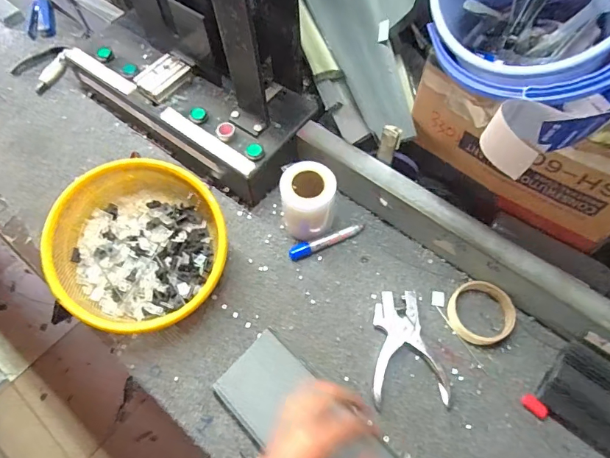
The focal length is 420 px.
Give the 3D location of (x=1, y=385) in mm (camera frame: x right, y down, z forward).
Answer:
(-1040, 537, 1438)

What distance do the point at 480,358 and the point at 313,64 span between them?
48.6 centimetres

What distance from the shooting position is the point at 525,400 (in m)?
0.541

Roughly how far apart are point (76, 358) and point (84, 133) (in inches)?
39.14

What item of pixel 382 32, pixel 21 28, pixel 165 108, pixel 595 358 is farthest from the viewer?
pixel 21 28

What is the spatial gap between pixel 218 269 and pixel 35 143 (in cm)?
46.2

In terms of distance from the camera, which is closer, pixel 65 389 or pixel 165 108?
pixel 165 108

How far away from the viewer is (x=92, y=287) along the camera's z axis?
1.923ft

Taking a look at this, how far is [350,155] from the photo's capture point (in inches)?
25.37

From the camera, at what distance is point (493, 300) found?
0.604 meters

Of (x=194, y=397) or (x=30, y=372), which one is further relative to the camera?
(x=30, y=372)

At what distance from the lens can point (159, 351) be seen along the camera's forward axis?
58.2cm

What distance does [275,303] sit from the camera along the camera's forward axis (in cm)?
61.5

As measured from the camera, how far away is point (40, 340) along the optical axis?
59.65 inches

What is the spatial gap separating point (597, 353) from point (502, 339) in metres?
0.114

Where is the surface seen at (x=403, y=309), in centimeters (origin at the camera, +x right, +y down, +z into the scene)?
(13.9, 11.4, 59.2)

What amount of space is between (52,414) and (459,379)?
140.5cm

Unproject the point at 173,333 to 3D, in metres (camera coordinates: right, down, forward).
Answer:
(-0.187, 0.149, 0.595)

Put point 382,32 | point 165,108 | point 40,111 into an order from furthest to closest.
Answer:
1. point 40,111
2. point 165,108
3. point 382,32

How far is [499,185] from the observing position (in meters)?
0.590

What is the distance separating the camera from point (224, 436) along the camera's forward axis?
0.529 m

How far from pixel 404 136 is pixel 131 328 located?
46.3 cm

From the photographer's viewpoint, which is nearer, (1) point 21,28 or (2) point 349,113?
(2) point 349,113
